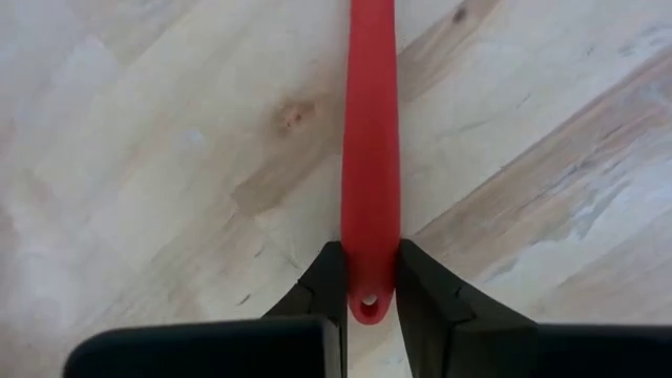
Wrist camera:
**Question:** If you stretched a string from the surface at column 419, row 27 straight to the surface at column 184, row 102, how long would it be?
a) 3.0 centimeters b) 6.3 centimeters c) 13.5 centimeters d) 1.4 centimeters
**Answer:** b

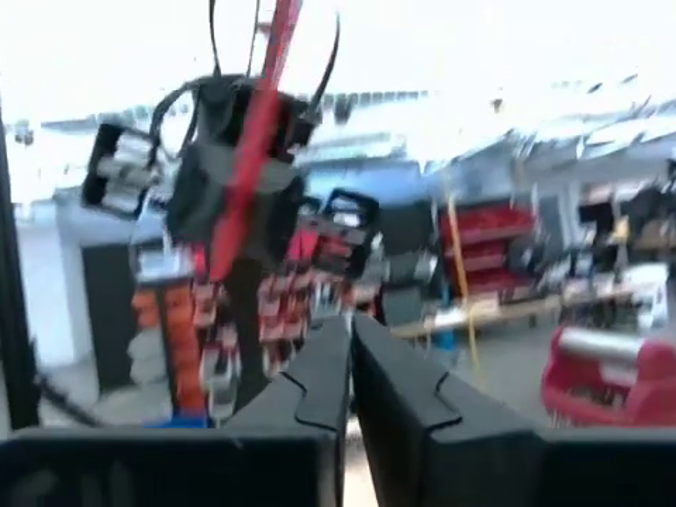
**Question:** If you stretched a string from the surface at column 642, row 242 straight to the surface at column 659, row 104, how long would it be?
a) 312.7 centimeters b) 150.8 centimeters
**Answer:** b

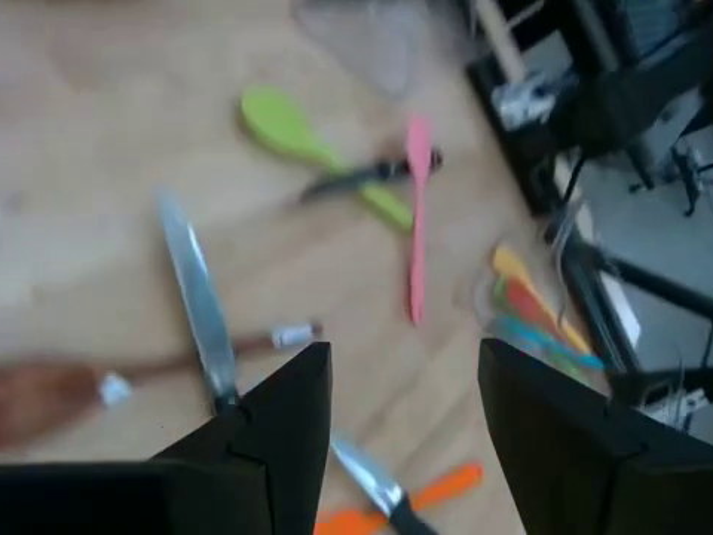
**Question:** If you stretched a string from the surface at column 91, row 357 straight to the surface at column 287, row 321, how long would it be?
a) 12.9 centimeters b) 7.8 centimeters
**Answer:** a

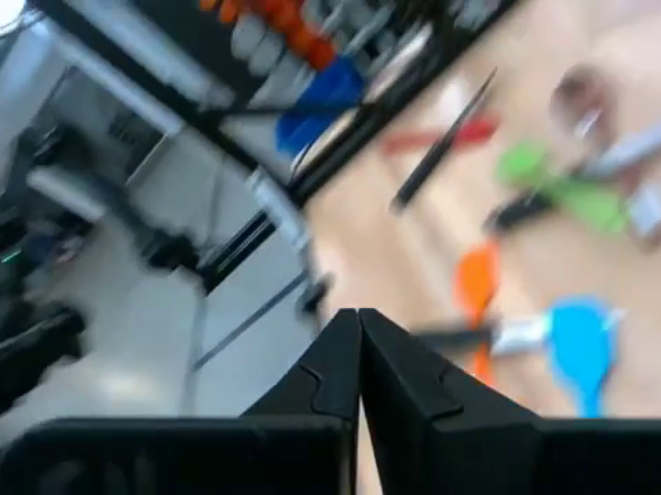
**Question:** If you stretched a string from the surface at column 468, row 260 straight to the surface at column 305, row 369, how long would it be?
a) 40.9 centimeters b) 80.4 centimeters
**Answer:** a

